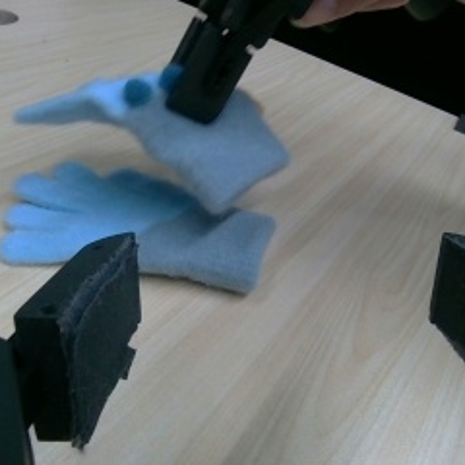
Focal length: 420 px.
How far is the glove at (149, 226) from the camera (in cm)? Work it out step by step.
Real size ≈ 13.3 cm
Edge pixels: (11, 209), (268, 241)
Size in the image = sqrt((268 - 11)^2 + (241 - 209)^2) = 259 px
Depth = focal length * real size / size in the image = 420 * 13.3 / 259 = 21.6 cm
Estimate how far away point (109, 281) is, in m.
0.079
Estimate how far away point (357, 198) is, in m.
0.293
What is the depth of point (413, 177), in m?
0.330
